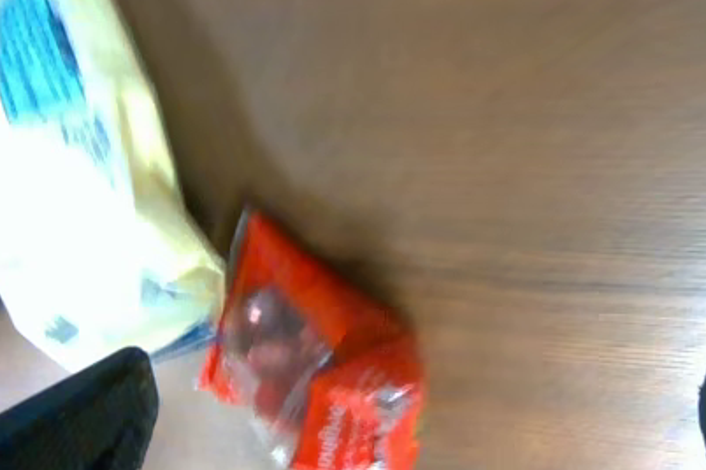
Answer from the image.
To center on the packet at (x=104, y=267), the arm must translate left.
In the gripper's forward direction, the gap from the tips to the packet at (x=104, y=267) measures 0.16 m.
